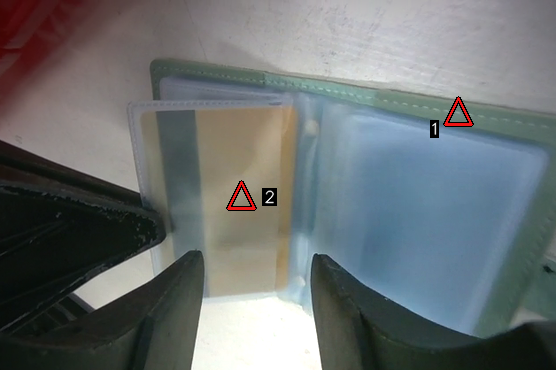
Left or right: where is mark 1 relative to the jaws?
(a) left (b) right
b
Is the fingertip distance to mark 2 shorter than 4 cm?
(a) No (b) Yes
b
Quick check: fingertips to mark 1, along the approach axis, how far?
1.4 cm
